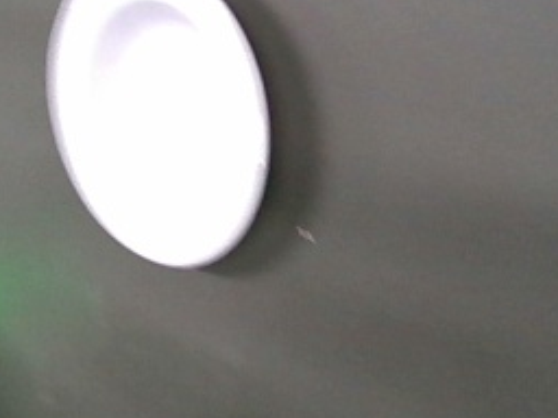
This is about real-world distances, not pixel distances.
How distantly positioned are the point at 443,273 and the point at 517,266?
0.049 m

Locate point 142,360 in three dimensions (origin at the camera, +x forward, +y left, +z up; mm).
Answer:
(722, 114, -127)

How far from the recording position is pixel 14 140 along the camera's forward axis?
0.782m

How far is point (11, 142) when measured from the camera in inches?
30.94

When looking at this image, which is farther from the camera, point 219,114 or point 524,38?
point 219,114

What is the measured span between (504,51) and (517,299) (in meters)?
0.139

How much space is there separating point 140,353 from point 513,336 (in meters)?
0.352

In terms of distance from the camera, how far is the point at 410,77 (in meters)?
0.485

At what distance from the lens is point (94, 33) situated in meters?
0.622

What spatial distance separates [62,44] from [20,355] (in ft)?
1.185

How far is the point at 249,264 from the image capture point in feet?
2.004

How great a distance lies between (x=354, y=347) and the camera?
0.561m

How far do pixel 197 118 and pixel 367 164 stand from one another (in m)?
0.138

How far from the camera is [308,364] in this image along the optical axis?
0.593 metres

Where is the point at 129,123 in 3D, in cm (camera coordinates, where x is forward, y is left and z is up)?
(64.0, 11.2, 6.5)

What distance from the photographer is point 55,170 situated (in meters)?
0.750

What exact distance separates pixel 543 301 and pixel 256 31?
252 mm

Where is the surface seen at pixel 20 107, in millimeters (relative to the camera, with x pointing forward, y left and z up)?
(765, 232, 92)

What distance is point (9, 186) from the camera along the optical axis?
806mm
